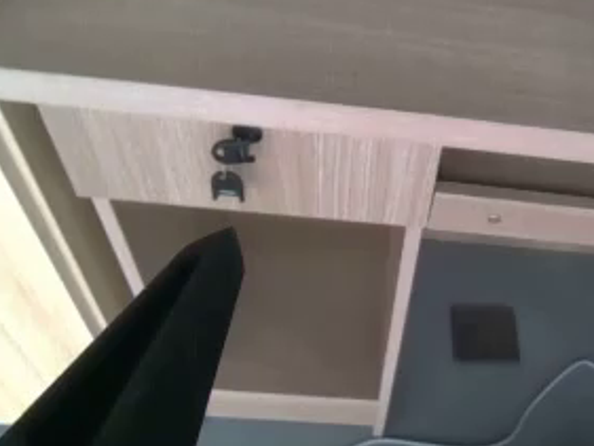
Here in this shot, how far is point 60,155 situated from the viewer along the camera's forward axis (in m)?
0.58

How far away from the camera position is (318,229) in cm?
112.9

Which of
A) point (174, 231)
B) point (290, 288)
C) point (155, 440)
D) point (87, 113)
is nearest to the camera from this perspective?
point (155, 440)

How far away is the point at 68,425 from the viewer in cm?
9.4

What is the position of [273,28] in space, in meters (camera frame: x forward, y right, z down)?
(0.532, -0.015, -0.141)

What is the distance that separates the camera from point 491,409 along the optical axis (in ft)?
3.50

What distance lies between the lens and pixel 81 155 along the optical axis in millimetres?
577

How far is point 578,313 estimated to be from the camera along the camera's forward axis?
1.17 meters

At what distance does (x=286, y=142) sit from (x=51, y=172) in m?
0.21

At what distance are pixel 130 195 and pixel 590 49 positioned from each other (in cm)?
39.2

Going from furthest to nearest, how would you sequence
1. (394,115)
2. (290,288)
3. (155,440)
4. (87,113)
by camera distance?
(290,288) > (87,113) > (394,115) > (155,440)

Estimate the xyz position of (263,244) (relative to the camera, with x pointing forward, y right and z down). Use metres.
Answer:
(1.109, -0.049, 0.035)

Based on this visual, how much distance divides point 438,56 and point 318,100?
0.10 m

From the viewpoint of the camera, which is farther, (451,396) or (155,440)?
(451,396)

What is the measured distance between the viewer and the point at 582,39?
1.760ft

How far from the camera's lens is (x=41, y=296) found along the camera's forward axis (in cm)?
73.2

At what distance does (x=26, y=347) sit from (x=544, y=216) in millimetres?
582

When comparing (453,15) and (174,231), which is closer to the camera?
(453,15)

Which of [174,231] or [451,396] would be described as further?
[451,396]

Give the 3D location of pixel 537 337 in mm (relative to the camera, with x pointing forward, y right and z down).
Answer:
(1139, 413, 197)

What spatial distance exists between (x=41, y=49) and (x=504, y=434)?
0.85 metres

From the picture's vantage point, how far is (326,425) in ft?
3.50

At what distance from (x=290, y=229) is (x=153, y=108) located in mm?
632
